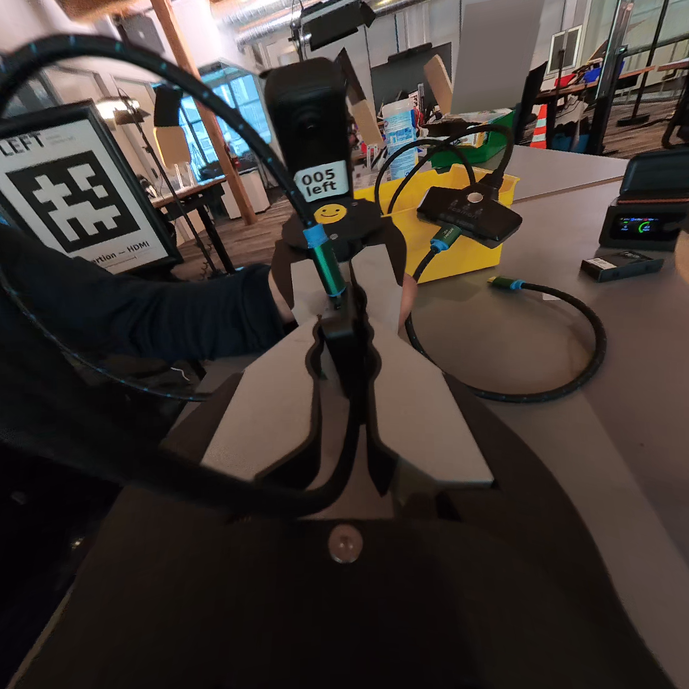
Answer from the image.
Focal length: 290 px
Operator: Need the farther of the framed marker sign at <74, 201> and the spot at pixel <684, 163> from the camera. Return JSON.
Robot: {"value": "framed marker sign at <74, 201>"}
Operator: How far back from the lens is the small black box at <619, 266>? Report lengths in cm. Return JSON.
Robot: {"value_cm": 30.0}
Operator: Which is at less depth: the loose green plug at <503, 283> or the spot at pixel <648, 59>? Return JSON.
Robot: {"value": "loose green plug at <503, 283>"}
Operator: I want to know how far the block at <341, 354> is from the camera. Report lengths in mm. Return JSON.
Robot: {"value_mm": 124}
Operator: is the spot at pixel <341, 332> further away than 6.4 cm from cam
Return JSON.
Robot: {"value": true}
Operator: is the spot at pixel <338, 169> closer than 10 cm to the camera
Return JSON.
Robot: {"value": false}
